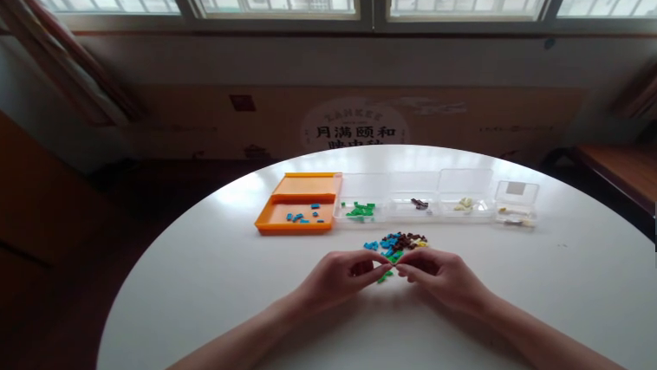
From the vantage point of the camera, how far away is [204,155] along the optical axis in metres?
1.623

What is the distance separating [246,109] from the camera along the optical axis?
1378mm

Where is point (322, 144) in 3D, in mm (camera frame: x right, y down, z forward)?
(-25, -273, 1444)

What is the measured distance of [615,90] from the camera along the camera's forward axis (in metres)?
1.009

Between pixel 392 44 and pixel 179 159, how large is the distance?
130.1 cm

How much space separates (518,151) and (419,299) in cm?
137.7

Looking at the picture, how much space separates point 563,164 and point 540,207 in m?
1.018

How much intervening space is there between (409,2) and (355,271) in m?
1.587

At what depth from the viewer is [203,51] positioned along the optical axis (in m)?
1.197

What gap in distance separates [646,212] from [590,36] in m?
0.906

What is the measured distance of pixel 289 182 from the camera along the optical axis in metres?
0.593

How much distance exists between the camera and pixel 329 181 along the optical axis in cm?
57.3

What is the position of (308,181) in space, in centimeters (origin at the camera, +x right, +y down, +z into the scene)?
(-3.9, -0.9, 58.4)

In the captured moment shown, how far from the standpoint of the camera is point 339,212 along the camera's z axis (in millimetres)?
500

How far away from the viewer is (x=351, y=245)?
42.9 cm

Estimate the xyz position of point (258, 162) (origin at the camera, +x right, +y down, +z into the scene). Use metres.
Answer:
(-0.384, -0.171, 1.670)

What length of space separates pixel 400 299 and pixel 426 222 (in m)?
0.173

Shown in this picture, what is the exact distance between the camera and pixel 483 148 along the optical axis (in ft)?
4.329
